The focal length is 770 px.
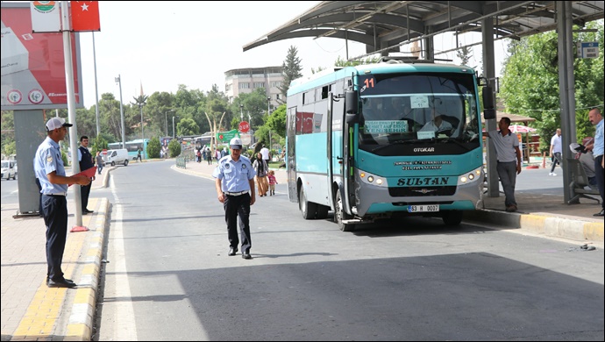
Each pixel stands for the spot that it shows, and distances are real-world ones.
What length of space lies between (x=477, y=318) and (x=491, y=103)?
27.2ft

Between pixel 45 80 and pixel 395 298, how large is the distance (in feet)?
46.3

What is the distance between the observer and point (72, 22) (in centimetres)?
1555

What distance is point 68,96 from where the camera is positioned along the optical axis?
1587 cm

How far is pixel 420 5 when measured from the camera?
18031mm

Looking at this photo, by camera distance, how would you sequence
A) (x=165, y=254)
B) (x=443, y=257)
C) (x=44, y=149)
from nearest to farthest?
1. (x=44, y=149)
2. (x=443, y=257)
3. (x=165, y=254)

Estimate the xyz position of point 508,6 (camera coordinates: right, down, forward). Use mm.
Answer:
(4144, -3314, 15594)

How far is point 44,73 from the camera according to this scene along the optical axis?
63.8 ft

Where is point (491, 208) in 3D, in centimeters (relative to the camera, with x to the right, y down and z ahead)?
(401, 79, 1642)

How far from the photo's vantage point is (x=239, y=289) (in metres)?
9.06

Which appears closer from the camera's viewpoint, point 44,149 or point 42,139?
point 44,149

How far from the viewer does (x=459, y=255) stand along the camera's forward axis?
35.8 ft

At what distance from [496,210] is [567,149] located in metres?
1.91

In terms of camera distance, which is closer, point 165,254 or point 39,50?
point 165,254

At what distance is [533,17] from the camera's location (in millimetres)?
19594

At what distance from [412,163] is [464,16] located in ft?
20.1

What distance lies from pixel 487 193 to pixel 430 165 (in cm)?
630

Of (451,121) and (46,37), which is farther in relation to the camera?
(46,37)

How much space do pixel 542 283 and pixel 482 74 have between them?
11.2 m

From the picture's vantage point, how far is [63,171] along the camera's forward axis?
9055 mm

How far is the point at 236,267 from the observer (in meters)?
11.0

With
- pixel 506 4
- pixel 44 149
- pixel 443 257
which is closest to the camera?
pixel 44 149

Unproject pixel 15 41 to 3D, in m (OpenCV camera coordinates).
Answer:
(-6.63, -2.99, 17.88)
